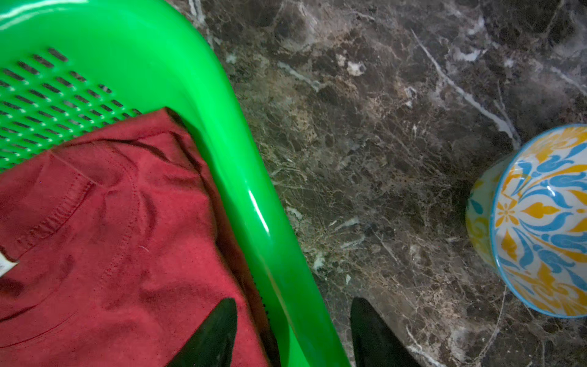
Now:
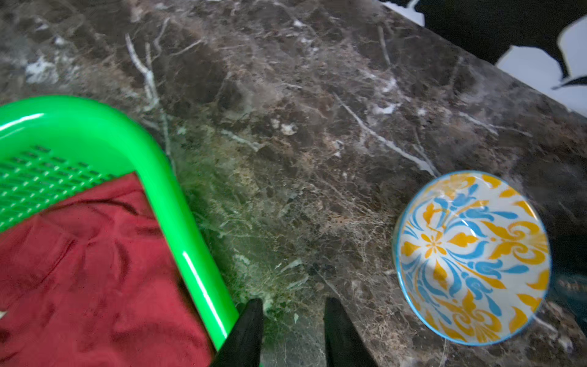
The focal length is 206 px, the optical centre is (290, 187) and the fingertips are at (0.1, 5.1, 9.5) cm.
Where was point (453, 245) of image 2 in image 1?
[527, 215]
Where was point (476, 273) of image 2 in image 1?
[552, 246]
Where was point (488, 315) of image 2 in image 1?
[572, 288]
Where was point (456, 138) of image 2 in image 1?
[543, 97]
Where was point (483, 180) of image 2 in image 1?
out of view
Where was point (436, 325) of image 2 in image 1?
[521, 293]
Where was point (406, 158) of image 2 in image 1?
[485, 116]
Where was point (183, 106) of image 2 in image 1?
[233, 28]
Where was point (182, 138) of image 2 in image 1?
[231, 68]
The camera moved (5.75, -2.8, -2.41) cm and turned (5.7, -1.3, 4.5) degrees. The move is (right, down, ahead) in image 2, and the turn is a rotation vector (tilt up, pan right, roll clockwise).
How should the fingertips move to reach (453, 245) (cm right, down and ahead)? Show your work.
Same point in image 1: (527, 215)
Lens distortion: small
With the camera's turn undone = (527, 215) rotated by (-5.7, 1.3, -4.5) degrees = (544, 217)
Disparity in x = 544 - 453 = 91 px
Pixels from centre = 544 - 290 = 254 px
Depth = (focal length · move right - pixels from centre · move ahead) / disparity = (206 · 5.75 - 254 · (-2.41)) / 91 = (1184.5 - (-612.14)) / 91 = 1796.64 / 91 = 19.7 cm
Right of the camera ≈ 15.7 cm
Down from the camera ≈ 5.1 cm
From the fingertips = (right, down, depth) - fingertips = (15.7, 5.1, 19.7) - (0.1, 5.1, 9.5) = (15.6, 0.0, 10.2) cm
Between the fingers? no
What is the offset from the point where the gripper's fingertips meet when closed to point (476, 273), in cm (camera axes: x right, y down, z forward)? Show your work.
Same point in image 1: (552, 246)
Lens distortion: small
With the camera's turn undone = (552, 246) rotated by (-5.7, 1.3, -4.5) degrees = (578, 249)
Disparity in x = 578 - 476 = 102 px
Pixels from centre = 578 - 290 = 288 px
Depth = (focal length · move right - pixels from centre · move ahead) / disparity = (206 · 5.75 - 288 · (-2.41)) / 102 = (1184.5 - (-694.08)) / 102 = 1878.58 / 102 = 18.4 cm
Right of the camera ≈ 16.7 cm
Down from the camera ≈ 7.2 cm
From the fingertips = (right, down, depth) - fingertips = (16.7, 7.2, 18.4) - (0.1, 5.1, 9.5) = (16.6, 2.1, 8.9) cm
Between the fingers? no
